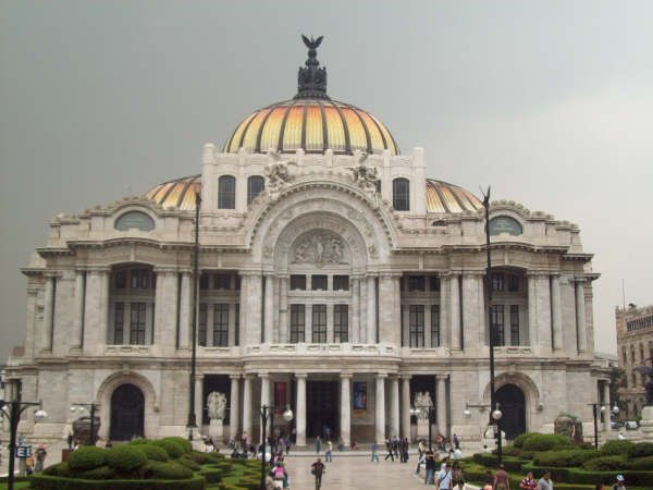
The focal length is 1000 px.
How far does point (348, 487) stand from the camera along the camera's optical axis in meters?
46.3

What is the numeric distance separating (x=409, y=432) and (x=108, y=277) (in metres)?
26.8

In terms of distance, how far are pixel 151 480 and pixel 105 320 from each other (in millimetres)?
39609

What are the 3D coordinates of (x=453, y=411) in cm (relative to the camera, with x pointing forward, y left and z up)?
(7719, -981, -1284)

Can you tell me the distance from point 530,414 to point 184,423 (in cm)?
2679

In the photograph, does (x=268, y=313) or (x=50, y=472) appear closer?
(x=50, y=472)

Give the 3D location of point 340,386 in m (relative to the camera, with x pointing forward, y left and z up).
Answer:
(77.06, -1.05, -10.88)

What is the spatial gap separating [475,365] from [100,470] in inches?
1721

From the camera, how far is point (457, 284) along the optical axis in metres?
79.4

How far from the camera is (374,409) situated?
3103 inches

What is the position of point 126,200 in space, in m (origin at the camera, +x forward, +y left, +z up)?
(79.06, 15.82, 3.49)

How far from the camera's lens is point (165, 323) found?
254ft

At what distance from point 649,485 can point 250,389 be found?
41.0 metres

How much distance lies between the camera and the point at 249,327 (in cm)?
7931

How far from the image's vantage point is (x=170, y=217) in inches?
3123

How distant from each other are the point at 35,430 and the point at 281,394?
1927cm

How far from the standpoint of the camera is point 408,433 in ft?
259

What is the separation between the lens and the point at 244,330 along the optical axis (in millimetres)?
79562

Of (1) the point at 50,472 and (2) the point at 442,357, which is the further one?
(2) the point at 442,357

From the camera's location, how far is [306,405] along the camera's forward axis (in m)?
79.6

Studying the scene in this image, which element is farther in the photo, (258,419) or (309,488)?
(258,419)
